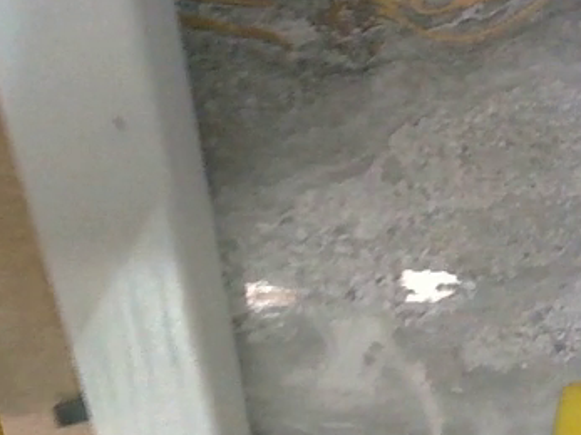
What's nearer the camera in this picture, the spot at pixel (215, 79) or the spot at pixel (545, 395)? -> the spot at pixel (215, 79)
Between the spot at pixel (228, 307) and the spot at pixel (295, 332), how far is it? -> 0.5in
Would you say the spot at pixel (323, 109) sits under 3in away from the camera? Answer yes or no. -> no
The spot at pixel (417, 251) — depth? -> 4.4in
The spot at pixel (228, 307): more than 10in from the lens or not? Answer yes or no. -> no
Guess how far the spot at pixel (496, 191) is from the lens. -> 4.2in
